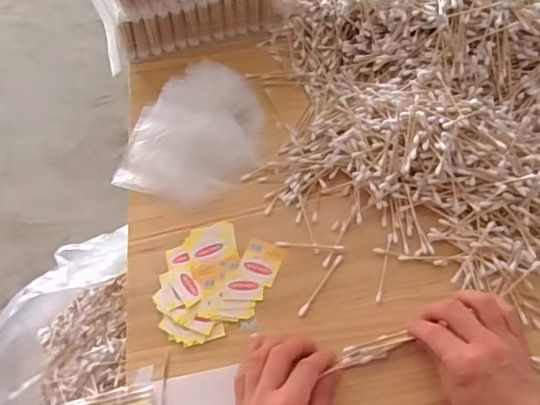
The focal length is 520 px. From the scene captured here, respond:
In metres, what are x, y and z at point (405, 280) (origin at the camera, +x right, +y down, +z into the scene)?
(0.126, 0.071, 0.474)

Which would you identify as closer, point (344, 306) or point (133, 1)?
point (344, 306)

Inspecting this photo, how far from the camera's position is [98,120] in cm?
120.9

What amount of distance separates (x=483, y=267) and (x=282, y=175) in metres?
0.218

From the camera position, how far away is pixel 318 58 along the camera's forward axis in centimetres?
59.9

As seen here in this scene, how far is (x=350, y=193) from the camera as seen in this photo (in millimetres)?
524

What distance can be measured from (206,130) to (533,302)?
1.191 ft

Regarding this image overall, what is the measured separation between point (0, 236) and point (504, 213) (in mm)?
1069

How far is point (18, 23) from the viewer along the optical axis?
1472mm

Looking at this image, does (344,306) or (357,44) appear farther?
(357,44)

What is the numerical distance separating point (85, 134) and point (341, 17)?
81.8 cm

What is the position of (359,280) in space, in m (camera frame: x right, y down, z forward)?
(0.085, 0.072, 0.485)

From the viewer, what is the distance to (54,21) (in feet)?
4.118

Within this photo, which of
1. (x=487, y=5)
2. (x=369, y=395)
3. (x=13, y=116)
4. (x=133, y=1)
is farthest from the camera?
(x=13, y=116)

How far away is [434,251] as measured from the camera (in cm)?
47.9

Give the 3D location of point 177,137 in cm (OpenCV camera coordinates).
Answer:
(-9.9, -7.2, 56.5)

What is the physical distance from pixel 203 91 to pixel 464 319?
14.46 inches

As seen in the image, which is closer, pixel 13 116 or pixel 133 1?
pixel 133 1

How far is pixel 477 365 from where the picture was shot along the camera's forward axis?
380 millimetres

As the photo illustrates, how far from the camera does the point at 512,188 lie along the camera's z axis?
1.516 feet

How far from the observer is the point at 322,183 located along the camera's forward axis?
1.718ft

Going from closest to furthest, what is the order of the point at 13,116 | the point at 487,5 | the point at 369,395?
the point at 369,395, the point at 487,5, the point at 13,116

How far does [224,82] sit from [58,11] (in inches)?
33.97
